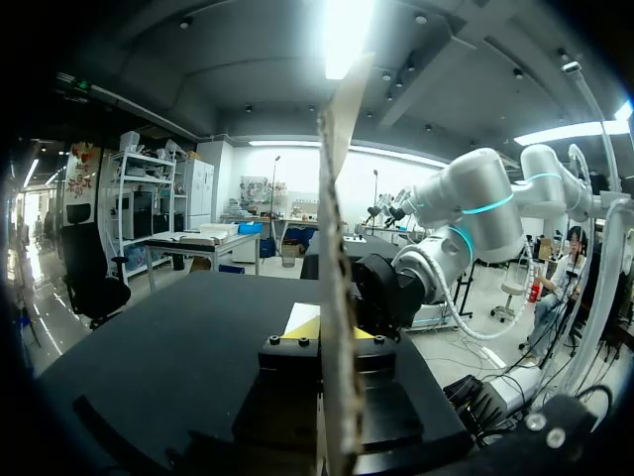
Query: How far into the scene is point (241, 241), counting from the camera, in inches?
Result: The camera sees point (241, 241) at a depth of 68.1 in.
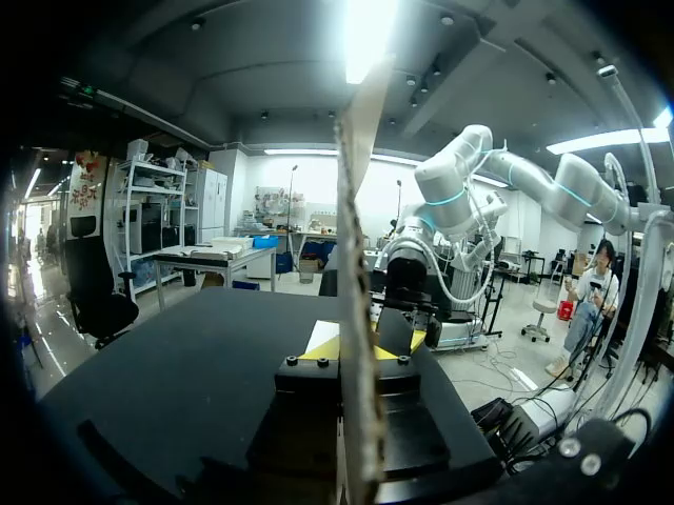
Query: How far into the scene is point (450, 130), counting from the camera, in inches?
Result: The camera sees point (450, 130) at a depth of 153.6 in.
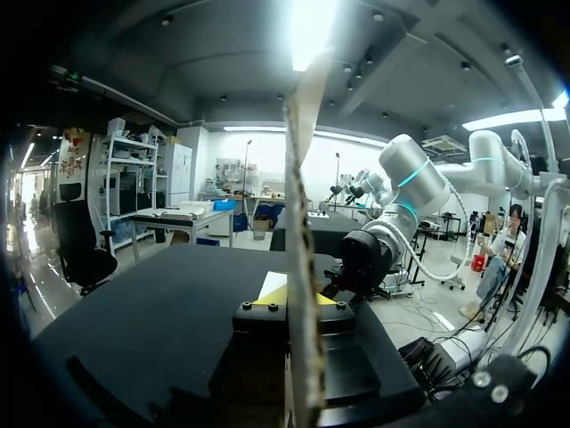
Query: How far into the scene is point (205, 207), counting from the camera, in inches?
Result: The camera sees point (205, 207) at a depth of 65.3 in.
